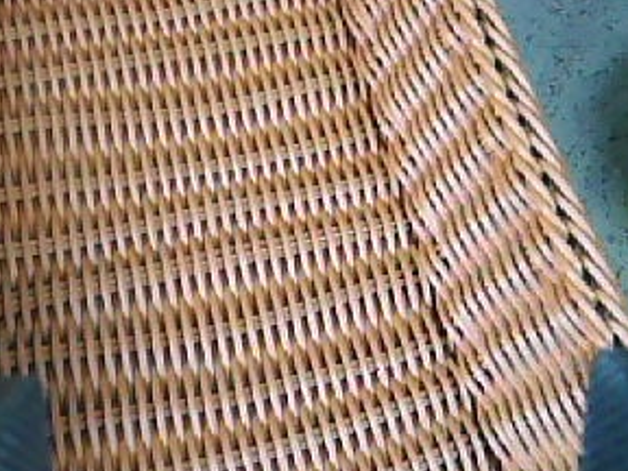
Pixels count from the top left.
The range from the camera to the spot at (51,22) is 41 cm.
Along the camera's viewing axis, the spot at (286,419) is 35 cm out.
The straight-line distance between the spot at (408,131) and the spot at (271,142) is 5 cm.
The scene depth at the spot at (352,7) is 41 cm.
The distance separating the spot at (352,7) and the spot at (57,216) is roughly 14 cm.
